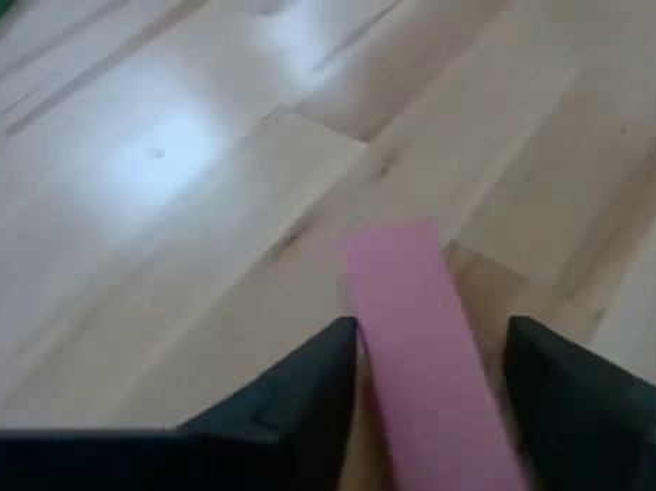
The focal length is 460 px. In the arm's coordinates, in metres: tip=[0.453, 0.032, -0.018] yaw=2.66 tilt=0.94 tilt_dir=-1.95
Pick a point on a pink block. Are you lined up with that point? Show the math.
Pink block: at (429, 370)
Going straight down, the gripper lands at: (438, 340)
Offset right in the image ~ -0.001 m
Offset up in the image ~ -0.013 m
Image right, in the arm's axes = (cos(yaw), sin(yaw)) = (cos(2.66), sin(2.66)) = (-0.886, 0.463)
Image up, in the arm's axes = (-sin(yaw), cos(yaw)) = (-0.463, -0.886)
Move = offset right * image right + offset up * image up = -0.001 * (-0.886, 0.463) + (-0.013) * (-0.463, -0.886) = (0.007, 0.011) m
New position = tip + move = (0.453, 0.032) + (0.007, 0.011) = (0.460, 0.043) m
Length of the move = sqrt(0.007**2 + 0.011**2) = 0.013 m
Lined up (within 0.02 m)? 0.013 < 0.02, so yes
